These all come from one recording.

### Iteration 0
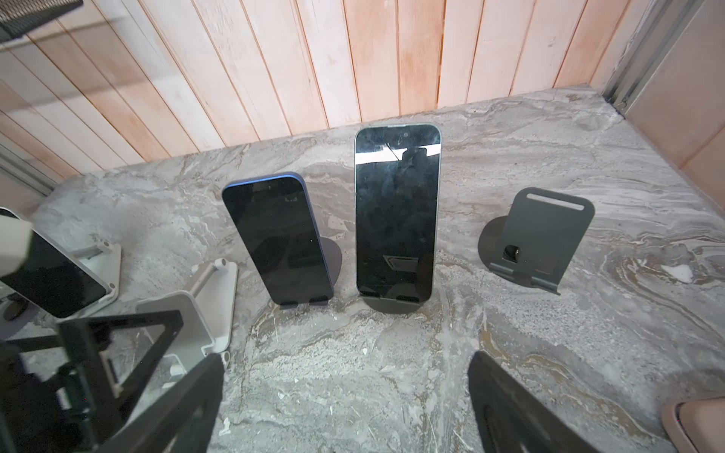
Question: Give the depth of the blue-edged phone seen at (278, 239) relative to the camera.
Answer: 23.6 centimeters

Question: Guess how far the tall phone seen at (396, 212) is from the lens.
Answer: 22.1 centimeters


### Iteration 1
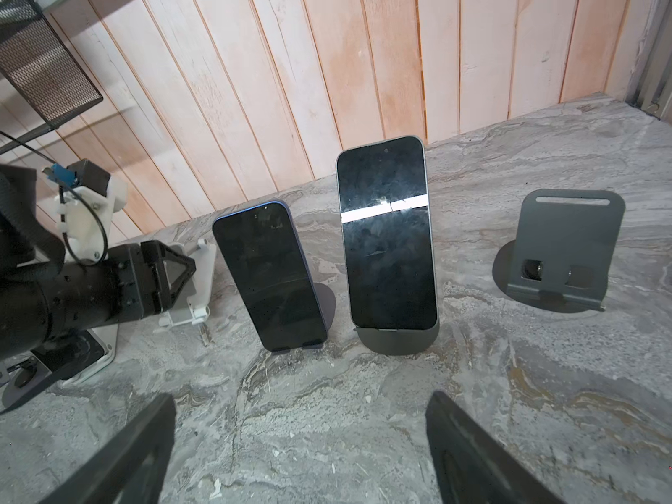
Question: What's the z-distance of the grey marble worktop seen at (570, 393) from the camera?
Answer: 23.4 centimeters


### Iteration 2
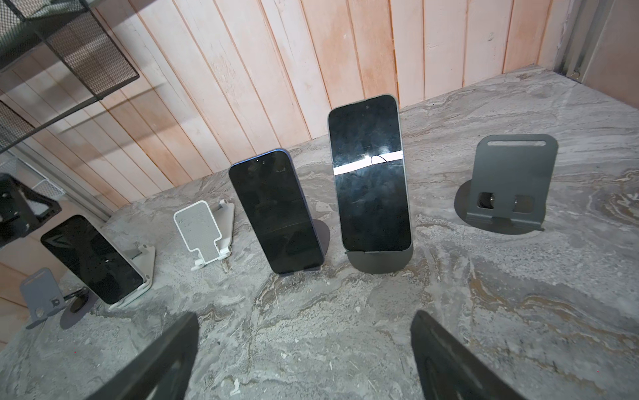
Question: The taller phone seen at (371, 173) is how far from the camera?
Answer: 22.8 centimeters

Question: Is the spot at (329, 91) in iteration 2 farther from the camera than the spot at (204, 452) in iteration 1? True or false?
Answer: true

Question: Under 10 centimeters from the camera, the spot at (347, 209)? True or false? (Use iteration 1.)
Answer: false

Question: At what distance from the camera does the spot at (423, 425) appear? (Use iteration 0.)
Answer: 22.3 centimeters

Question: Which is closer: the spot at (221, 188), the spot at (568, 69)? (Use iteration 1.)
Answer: the spot at (568, 69)

